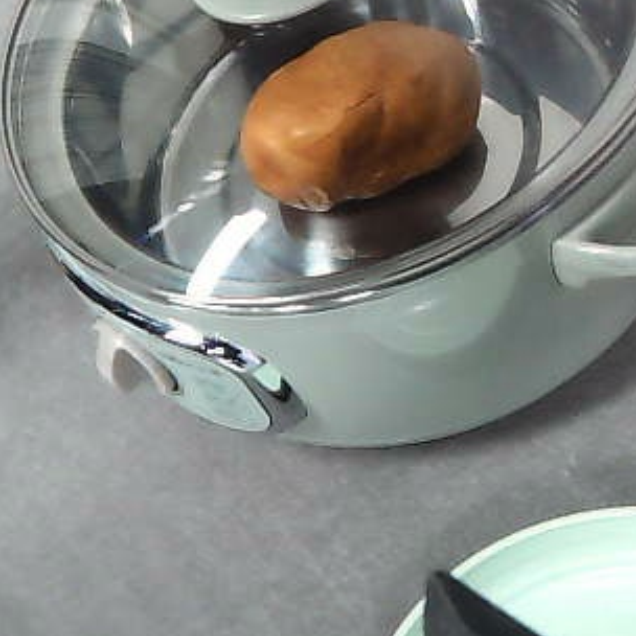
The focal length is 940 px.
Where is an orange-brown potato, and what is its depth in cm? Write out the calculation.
Location: (362, 114)
Endpoints: (244, 165), (478, 61)
Span in the image = √((478 − 244)² + (165 − 61)²) = 256 px
True span ≈ 9.5 cm
Depth = focal length × true span / span in the image = 940 × 9.5 / 256 = 34.9 cm
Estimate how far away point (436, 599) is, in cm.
12.0
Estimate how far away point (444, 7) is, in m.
0.411
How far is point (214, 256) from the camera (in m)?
0.426
